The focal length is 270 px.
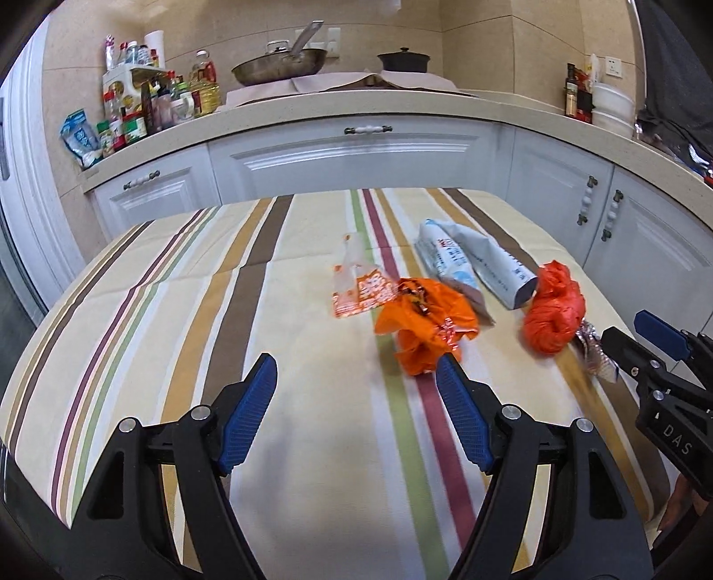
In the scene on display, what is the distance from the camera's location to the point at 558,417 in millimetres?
124

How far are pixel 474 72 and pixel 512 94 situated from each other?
9.76 inches

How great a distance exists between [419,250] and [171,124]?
2.401 ft

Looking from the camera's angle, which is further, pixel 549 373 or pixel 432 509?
pixel 549 373

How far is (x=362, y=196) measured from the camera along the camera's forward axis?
41.2cm

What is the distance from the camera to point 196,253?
1.000 feet

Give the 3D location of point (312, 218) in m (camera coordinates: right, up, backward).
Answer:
(-0.060, 0.093, -0.355)

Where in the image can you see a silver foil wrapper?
[593, 353]

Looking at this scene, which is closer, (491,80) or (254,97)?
(254,97)

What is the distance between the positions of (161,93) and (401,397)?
0.864 metres

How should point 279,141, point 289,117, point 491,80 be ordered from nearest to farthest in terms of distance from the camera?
point 289,117, point 279,141, point 491,80

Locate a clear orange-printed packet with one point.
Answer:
(359, 286)

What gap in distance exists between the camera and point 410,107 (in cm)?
54.9

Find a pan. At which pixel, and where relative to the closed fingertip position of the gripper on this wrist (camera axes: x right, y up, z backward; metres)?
[279, 67], offset (-0.220, 0.657, -0.436)

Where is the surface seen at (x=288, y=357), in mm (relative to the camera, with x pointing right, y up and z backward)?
(-47, -48, -181)

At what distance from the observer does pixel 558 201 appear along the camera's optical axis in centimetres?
51.3

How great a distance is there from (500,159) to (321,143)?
0.522 metres

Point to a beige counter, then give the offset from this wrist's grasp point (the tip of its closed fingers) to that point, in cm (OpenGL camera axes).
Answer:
(401, 107), offset (10.6, 46.3, -41.6)

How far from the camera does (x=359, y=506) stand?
0.342 ft

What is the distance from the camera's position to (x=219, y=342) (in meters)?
0.192

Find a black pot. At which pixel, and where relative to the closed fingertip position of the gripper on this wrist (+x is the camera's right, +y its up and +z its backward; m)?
(403,60), offset (0.154, 0.785, -0.537)

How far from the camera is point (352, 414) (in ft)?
0.481

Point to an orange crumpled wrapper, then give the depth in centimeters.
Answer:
[424, 330], 13.3 centimeters
